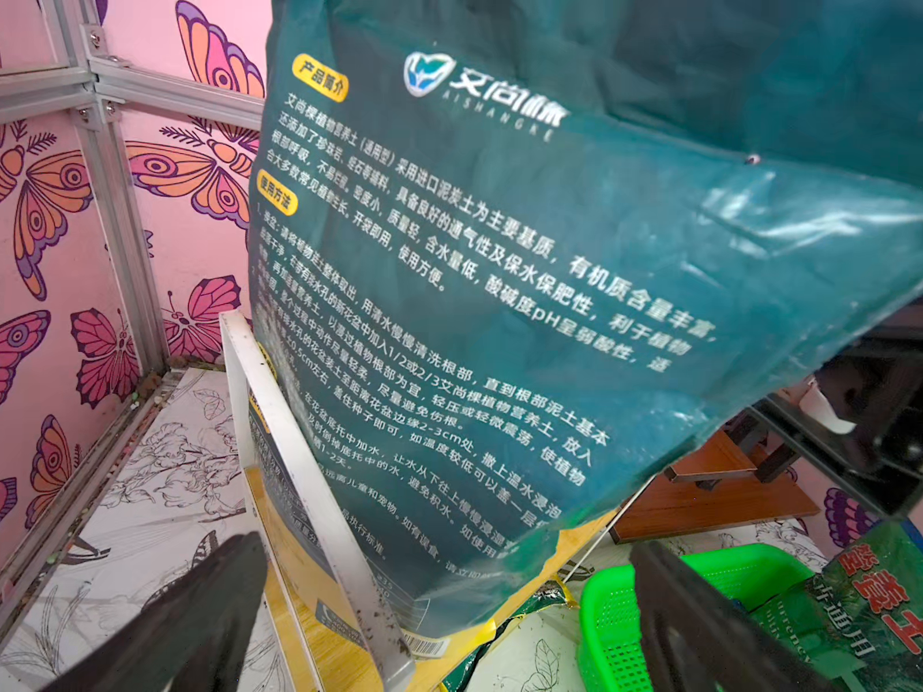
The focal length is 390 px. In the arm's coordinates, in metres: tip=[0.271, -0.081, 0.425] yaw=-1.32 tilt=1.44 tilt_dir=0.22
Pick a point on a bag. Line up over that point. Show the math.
Bag: pixel (590, 212)
Where the gripper would land: (405, 658)
Gap right in the image ≈ 0.017 m
Gap up in the image ≈ 0.041 m
Image right, in the arm's axes = (cos(yaw), sin(yaw)) = (cos(-1.32), sin(-1.32)) = (0.248, -0.969)
Image up, in the arm's axes = (-sin(yaw), cos(yaw)) = (0.969, 0.248)
Move = gap right × image right + gap up × image up = 0.017 × (0.248, -0.969) + 0.041 × (0.969, 0.248) = (0.044, -0.006) m
Goal = tip + move = (0.271, -0.081) + (0.044, -0.006) = (0.315, -0.087) m
Distance to move = √(0.044² + (-0.006)²) = 0.044 m
Lined up before the move (within 0.02 m)? 0.044 ≥ 0.02, so no
